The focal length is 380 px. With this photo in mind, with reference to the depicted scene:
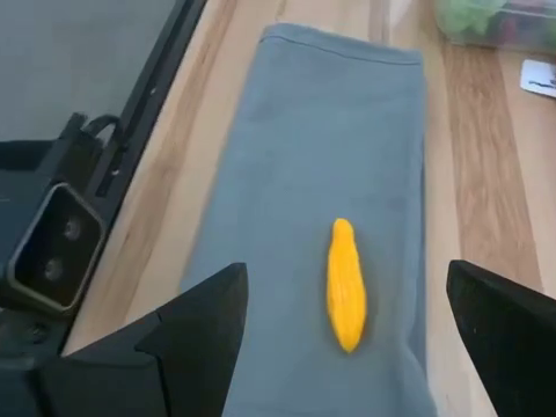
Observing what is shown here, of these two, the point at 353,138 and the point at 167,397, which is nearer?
the point at 167,397

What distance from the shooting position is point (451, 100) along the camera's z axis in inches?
10.00

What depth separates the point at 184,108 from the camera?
23.9 centimetres

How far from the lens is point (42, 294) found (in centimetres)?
14.8

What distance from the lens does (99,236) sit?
0.180 meters

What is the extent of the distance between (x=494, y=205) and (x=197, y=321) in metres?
0.204

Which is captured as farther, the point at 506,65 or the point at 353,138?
the point at 506,65

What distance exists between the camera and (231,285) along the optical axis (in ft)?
0.298

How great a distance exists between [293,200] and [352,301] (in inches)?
2.47

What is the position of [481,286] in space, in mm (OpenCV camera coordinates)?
(48, 18, 84)

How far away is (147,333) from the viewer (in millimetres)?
67

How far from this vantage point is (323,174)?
0.694 ft

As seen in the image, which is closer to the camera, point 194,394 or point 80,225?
point 194,394

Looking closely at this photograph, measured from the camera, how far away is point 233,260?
184 mm

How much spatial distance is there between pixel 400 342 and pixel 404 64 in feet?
0.597

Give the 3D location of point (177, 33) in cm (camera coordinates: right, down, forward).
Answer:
(-7.0, -12.3, 27.1)

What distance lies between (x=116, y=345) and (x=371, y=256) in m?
0.146

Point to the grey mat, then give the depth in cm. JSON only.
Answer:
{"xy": [323, 151], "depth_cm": 21.9}
